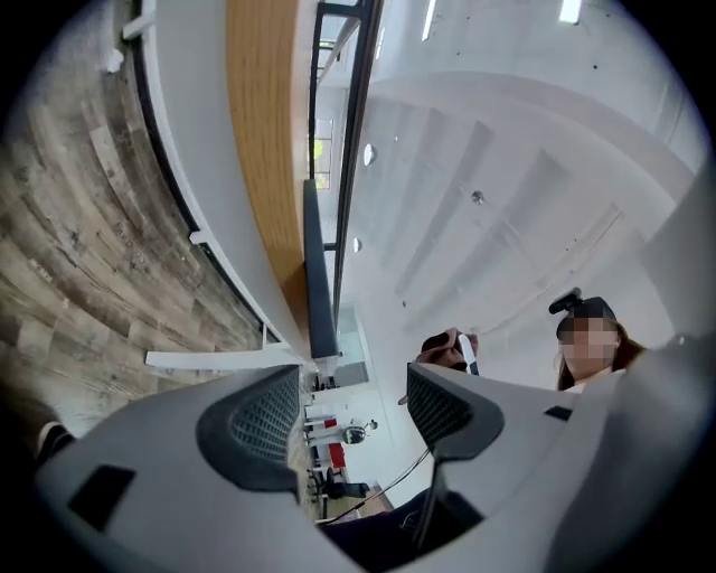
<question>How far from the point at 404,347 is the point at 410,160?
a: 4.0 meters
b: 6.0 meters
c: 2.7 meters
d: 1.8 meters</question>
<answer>b</answer>
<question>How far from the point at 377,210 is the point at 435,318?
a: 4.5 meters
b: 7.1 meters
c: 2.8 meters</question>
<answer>a</answer>
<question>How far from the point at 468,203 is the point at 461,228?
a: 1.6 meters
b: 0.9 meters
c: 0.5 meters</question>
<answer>c</answer>
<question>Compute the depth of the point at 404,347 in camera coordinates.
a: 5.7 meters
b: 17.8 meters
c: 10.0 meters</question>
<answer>a</answer>
